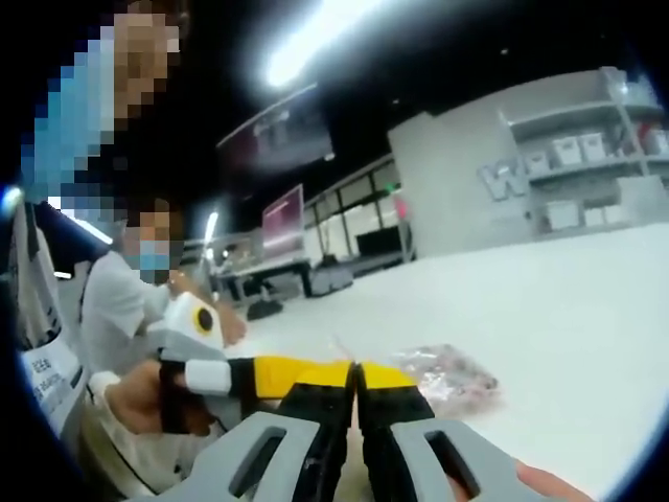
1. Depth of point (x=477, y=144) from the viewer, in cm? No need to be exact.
213
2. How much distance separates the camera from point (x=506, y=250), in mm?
815
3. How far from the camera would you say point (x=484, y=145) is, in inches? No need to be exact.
81
